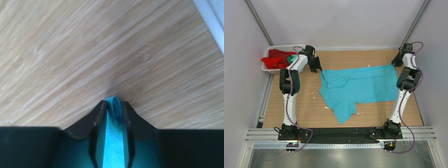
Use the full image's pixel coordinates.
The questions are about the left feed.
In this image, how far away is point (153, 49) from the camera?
0.422 feet

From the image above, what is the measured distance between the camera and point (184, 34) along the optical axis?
119 mm

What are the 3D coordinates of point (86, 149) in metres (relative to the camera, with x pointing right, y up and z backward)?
(-0.012, -0.030, -0.075)

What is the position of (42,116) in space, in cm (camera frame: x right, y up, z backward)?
(-8.1, -3.8, -19.0)

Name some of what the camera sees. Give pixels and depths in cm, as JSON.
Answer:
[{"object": "metal rail", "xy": [221, 24], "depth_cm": 11.0}]

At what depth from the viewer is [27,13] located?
0.150 metres

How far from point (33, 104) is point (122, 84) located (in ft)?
0.357

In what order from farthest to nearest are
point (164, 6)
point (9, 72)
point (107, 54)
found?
point (9, 72), point (107, 54), point (164, 6)

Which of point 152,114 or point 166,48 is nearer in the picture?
point 166,48

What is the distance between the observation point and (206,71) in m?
0.123

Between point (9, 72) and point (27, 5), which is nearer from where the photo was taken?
point (27, 5)

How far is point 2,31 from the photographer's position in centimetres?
16.6

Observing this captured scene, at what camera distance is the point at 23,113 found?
19.7 cm

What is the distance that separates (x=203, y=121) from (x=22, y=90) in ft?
0.619

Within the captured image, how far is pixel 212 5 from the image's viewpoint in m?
0.108

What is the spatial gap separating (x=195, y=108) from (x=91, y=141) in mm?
96

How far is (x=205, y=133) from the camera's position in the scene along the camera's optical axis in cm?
3.4

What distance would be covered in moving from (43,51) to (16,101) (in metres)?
0.079
